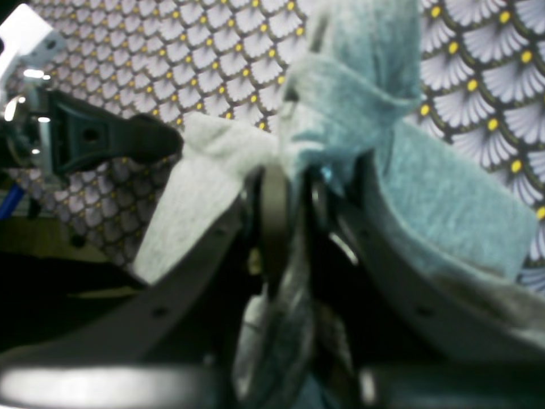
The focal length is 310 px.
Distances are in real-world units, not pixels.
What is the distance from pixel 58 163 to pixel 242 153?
0.140 metres

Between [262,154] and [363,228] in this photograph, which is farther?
[262,154]

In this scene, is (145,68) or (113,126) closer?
(113,126)

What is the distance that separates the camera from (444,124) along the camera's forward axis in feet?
0.594

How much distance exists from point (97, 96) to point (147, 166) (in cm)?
13.3

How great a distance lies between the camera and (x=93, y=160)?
0.256 meters

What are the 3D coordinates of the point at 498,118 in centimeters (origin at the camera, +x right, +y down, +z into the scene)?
(12.8, -4.9, 16.7)

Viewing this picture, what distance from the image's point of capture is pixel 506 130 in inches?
6.49

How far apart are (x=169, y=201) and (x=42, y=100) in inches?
4.62

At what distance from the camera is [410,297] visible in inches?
2.35

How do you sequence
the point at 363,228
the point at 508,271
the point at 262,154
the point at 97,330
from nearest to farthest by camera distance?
1. the point at 97,330
2. the point at 363,228
3. the point at 508,271
4. the point at 262,154

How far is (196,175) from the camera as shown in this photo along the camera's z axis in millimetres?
279

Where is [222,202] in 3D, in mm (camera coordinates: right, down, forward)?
(-40, -2, 259)

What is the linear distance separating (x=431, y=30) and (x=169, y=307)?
220 mm

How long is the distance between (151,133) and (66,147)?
0.061m

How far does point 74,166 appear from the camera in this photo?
254 millimetres

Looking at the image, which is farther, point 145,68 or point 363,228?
point 145,68

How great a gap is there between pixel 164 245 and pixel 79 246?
1.647 m

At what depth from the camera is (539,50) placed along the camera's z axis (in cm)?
16.0

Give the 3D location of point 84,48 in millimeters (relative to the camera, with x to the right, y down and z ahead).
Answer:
(-237, -199, 411)

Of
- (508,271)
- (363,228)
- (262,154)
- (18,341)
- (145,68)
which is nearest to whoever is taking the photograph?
(363,228)

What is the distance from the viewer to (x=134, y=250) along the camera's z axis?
32.3 centimetres

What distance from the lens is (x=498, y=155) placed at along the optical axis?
6.50 inches
